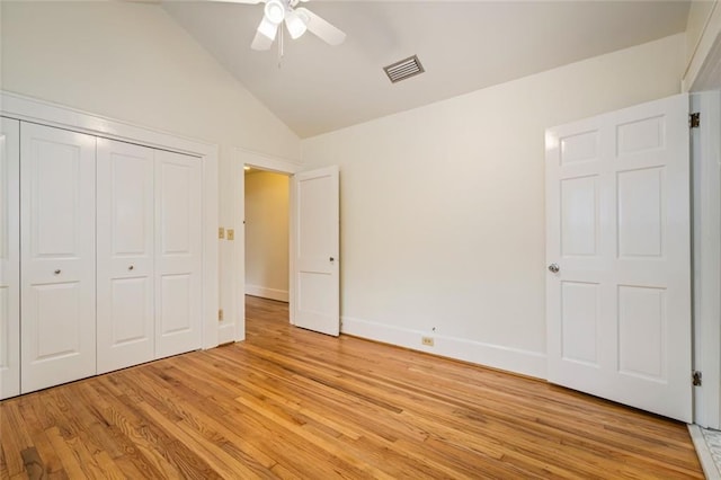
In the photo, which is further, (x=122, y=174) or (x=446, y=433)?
(x=122, y=174)

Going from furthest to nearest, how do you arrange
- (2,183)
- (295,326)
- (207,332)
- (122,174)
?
(295,326) → (207,332) → (122,174) → (2,183)

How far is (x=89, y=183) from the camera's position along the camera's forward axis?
273cm

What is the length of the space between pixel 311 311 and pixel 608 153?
352 centimetres

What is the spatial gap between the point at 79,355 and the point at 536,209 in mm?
4082

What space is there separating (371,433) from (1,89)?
11.6 feet

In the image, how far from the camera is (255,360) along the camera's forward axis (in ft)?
10.4

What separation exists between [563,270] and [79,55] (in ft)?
14.3

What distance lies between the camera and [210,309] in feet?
11.6

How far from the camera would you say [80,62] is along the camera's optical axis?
2.70 m

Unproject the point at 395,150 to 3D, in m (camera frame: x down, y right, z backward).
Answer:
(-1.03, 0.41, -3.66)

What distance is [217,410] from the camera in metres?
2.19

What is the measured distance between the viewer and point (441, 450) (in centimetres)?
178

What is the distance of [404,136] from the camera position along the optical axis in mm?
3584

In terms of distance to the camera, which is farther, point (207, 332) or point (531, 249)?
point (207, 332)

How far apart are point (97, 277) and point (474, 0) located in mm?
3820

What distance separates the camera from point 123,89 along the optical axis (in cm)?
293

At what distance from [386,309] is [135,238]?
105 inches

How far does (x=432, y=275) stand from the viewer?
3.37 m

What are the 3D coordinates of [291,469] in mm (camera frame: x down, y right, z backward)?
(1166, -352, -1624)

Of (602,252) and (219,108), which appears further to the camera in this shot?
(219,108)

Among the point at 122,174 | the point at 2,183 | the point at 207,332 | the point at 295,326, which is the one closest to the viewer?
the point at 2,183

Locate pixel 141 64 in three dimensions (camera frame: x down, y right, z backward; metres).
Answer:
(-1.67, -2.09, -3.04)
